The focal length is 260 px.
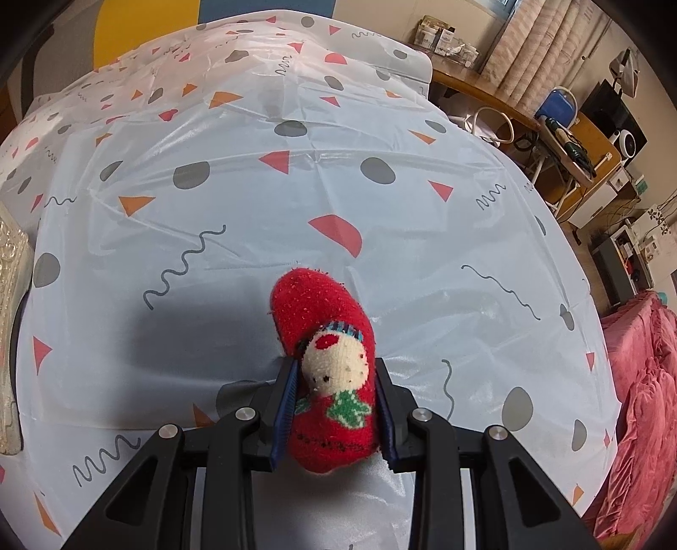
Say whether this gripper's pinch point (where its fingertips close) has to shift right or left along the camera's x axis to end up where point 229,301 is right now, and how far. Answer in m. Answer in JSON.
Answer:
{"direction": "left", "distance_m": 0.057}

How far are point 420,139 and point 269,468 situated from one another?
1.035 feet

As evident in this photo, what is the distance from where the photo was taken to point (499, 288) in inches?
6.87

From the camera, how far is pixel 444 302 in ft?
0.519

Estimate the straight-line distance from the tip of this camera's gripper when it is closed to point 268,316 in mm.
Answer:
43

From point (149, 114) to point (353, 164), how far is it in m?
0.261

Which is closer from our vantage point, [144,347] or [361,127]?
[144,347]

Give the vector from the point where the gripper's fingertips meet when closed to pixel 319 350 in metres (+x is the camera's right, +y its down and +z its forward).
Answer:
(-0.006, -0.015, -0.028)

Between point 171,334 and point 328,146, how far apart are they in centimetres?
19.4

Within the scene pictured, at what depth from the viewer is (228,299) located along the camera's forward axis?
0.439 ft

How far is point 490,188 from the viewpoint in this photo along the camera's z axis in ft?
0.762

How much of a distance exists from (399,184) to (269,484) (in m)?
0.227

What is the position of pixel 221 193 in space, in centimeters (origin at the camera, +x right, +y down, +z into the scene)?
(-7.9, -7.3, 16.3)

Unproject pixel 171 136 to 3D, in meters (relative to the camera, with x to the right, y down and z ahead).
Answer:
(-0.152, -0.150, 0.176)

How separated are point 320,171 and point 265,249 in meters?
0.085

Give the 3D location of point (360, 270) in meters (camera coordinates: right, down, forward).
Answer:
(0.017, -0.016, 0.157)

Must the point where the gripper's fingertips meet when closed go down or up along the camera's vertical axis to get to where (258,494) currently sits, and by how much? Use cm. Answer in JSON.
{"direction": "down", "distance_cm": 5.9}

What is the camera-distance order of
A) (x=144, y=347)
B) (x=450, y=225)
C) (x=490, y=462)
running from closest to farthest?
(x=490, y=462), (x=144, y=347), (x=450, y=225)

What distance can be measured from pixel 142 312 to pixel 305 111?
0.237m

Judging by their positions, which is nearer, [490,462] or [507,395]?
[490,462]

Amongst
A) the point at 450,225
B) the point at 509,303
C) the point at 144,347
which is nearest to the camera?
the point at 144,347

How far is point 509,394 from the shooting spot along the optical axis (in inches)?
5.44

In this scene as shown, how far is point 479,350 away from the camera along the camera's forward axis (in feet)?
0.484

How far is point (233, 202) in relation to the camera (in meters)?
0.162

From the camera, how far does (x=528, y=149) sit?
0.915 m

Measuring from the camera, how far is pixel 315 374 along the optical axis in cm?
9.6

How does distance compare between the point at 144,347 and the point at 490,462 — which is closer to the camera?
the point at 490,462
